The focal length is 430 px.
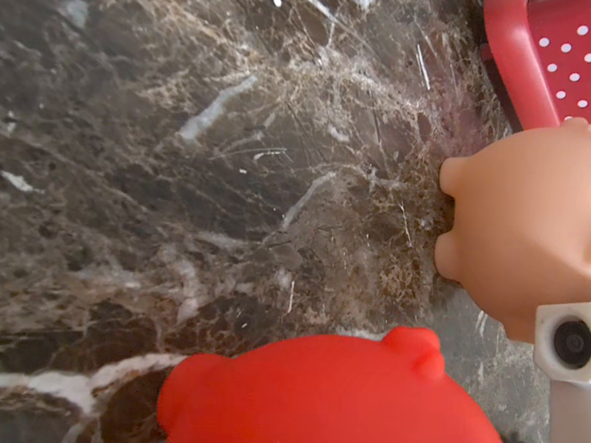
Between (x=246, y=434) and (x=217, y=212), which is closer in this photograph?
(x=246, y=434)

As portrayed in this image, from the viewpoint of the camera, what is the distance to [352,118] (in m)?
0.218

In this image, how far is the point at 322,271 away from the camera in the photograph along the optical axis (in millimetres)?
199

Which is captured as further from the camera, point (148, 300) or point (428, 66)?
point (428, 66)

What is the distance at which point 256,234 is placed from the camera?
17.5cm

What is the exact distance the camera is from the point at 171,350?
0.489 feet

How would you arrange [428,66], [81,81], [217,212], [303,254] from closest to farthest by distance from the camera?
[81,81] → [217,212] → [303,254] → [428,66]

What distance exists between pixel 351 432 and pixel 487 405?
26.4cm

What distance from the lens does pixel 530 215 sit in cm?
21.7

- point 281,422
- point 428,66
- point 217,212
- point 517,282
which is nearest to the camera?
point 281,422

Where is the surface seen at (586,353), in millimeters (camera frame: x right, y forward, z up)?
(124, 175, -53)

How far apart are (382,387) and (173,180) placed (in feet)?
0.313

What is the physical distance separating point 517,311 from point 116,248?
20.5cm

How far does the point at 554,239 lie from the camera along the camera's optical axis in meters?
0.209

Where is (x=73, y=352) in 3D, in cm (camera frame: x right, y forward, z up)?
(-6.3, 13.0, -3.5)

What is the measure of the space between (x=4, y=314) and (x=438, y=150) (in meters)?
0.238

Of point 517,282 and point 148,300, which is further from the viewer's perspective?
point 517,282

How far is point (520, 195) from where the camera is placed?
223mm

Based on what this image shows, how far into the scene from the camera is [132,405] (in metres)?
0.140

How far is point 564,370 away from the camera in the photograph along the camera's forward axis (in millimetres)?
182

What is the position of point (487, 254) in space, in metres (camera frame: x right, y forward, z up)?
(0.109, 0.237, -0.017)

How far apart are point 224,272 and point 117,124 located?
5.9cm

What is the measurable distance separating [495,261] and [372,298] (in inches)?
2.90
